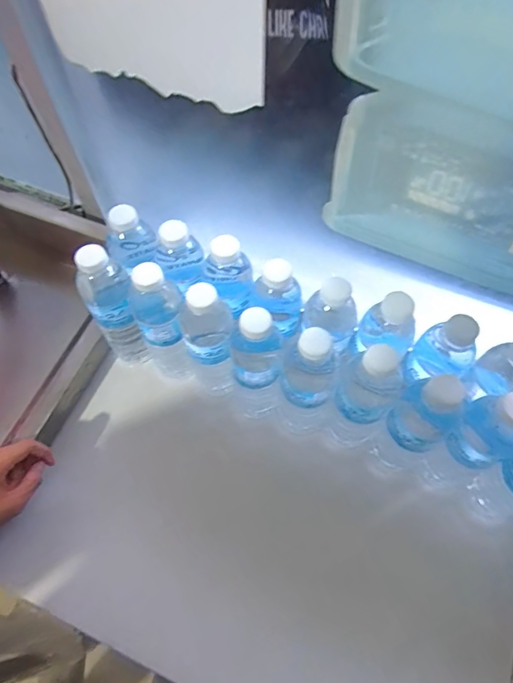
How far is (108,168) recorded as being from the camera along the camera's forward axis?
53.2 cm

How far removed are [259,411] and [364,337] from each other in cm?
19.4

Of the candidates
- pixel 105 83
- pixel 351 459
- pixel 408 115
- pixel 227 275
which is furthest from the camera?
pixel 351 459

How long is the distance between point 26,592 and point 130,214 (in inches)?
17.39

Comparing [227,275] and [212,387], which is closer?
[227,275]

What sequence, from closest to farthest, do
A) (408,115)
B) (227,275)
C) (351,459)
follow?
(408,115)
(227,275)
(351,459)

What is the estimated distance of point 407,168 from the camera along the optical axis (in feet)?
1.243

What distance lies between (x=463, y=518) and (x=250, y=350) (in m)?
0.319

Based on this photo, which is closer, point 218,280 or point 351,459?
point 218,280

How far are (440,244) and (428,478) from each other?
289mm

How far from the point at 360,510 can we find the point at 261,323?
28.2 cm

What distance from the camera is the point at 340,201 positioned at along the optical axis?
0.439 metres

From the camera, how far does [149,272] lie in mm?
472

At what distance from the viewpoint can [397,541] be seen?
0.545 metres

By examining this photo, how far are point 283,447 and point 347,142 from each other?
1.238 ft

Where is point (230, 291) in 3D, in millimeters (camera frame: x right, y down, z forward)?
(-29, -58, 530)

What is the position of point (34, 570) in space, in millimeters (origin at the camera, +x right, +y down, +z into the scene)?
(-256, 265, 533)

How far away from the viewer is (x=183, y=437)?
2.021ft

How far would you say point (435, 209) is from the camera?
1.308 feet

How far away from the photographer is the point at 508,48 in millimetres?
285

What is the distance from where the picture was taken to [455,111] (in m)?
0.328

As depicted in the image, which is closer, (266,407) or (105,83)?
(105,83)

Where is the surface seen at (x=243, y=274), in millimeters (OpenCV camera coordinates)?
(-14, -75, 514)
